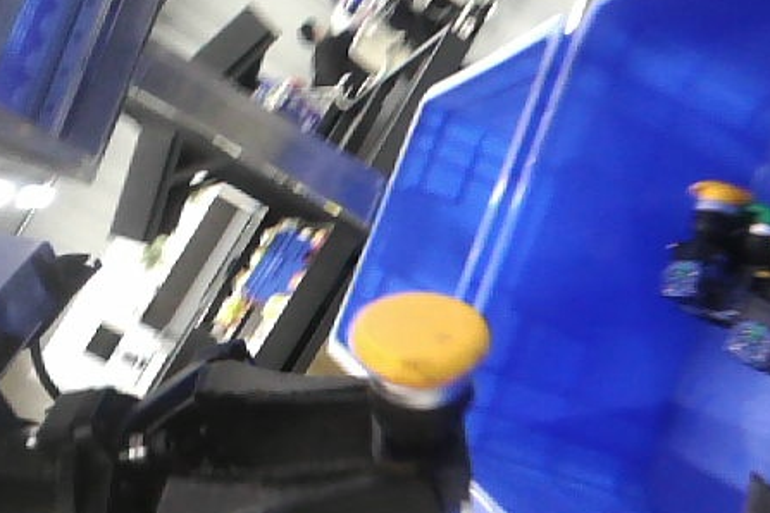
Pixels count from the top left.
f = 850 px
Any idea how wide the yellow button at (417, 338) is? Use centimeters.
4 centimeters
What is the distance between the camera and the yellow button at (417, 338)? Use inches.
9 inches
